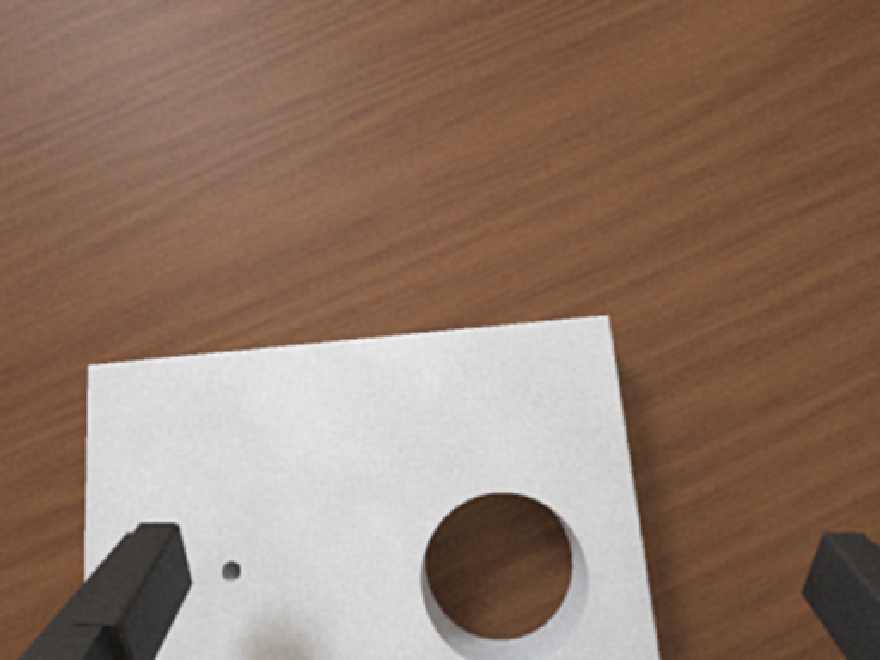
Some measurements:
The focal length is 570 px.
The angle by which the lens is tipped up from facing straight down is 10°.
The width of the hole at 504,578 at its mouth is 0.035 m.
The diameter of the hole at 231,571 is 0.004 m.
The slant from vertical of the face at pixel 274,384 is 90°.
